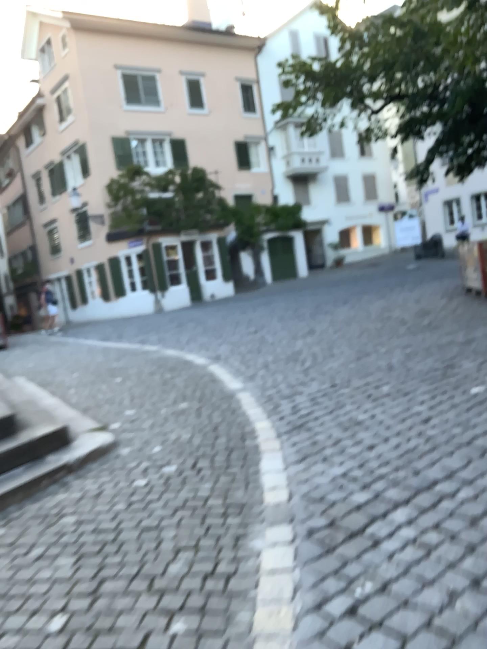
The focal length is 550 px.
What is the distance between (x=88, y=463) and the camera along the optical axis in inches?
149

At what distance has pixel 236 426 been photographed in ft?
14.3

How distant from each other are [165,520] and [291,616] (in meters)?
1.05

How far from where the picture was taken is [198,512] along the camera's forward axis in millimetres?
2898

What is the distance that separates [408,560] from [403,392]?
8.18ft

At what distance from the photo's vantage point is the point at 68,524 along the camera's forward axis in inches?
114

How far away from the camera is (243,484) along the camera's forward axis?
321 cm

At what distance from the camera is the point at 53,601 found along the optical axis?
2.23 meters

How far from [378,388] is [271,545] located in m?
2.64

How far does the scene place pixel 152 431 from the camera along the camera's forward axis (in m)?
4.40

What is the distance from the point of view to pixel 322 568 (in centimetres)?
225

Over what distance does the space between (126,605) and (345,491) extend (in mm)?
1280

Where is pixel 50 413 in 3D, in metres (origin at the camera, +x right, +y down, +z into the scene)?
(-1.57, 0.78, 4.47)

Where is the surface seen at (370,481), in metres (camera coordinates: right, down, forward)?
(0.70, 0.90, 2.99)

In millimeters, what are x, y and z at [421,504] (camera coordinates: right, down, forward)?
(863, 904, 2641)

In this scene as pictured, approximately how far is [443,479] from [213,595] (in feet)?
4.58

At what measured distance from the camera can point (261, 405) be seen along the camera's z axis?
4.89 meters
